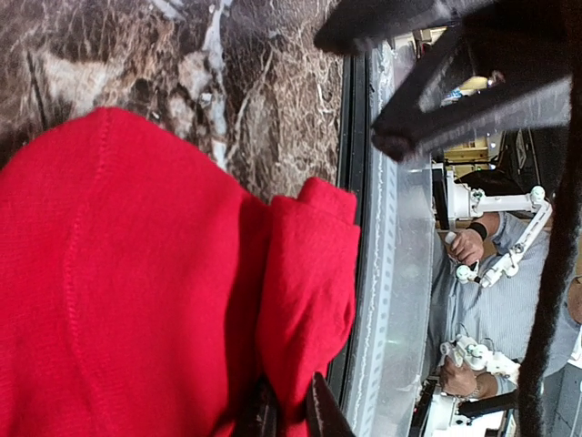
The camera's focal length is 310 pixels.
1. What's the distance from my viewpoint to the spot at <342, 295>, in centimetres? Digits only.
9.1
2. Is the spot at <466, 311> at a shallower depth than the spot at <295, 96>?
nope
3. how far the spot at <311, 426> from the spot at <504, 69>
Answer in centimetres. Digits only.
12.7
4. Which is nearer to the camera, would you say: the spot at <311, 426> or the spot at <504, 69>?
spot at <311, 426>
